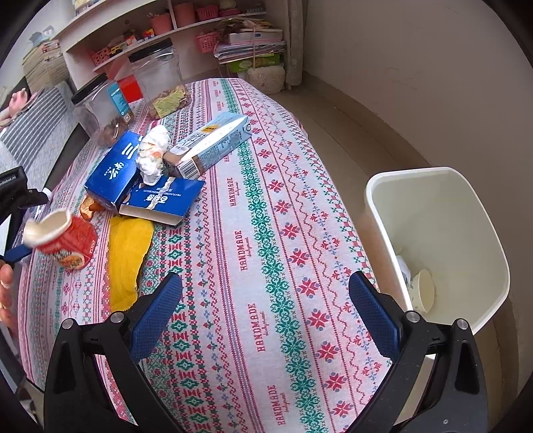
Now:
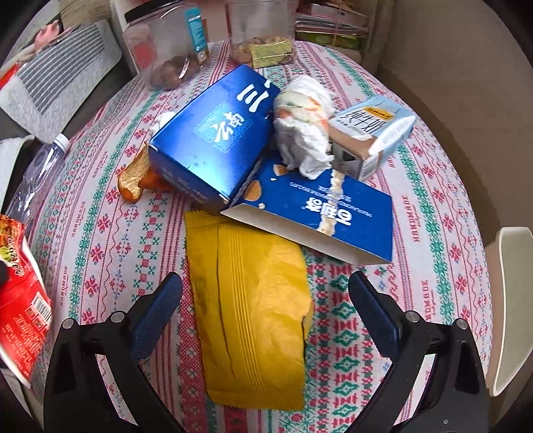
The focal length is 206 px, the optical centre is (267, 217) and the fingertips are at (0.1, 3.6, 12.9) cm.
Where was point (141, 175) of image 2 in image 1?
[90, 204]
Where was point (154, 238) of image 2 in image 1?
[97, 236]
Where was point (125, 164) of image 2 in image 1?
[83, 200]
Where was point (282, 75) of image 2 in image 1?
[174, 119]
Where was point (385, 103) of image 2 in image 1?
[224, 117]
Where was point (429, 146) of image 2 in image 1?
[277, 133]
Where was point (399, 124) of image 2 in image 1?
[219, 131]
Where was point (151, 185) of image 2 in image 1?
[95, 208]
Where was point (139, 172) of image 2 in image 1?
[89, 203]
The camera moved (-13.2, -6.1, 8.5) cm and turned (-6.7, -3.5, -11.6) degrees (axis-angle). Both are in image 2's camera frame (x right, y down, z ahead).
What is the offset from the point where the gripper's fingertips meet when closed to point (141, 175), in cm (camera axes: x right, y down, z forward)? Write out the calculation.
Same point in image 1: (90, 204)
Lens distortion: too large to triangulate
Depth ≈ 14.1 cm
Right of the camera ≈ -10.2 cm
Down from the camera ≈ -3.4 cm
Offset = (right, down, depth) − fingertips = (-10.2, -3.4, 14.1) − (0.1, 3.6, 12.9) = (-10.3, -7.0, 1.2) cm
Between the fingers? no
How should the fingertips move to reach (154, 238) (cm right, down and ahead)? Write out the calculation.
Same point in image 1: (97, 236)
Lens distortion: too large to triangulate
Depth ≈ 13.6 cm
Right of the camera ≈ -8.4 cm
Down from the camera ≈ 1.6 cm
Offset = (right, down, depth) − fingertips = (-8.4, 1.6, 13.6) − (0.1, 3.6, 12.9) = (-8.5, -2.0, 0.7) cm
Between the fingers? no
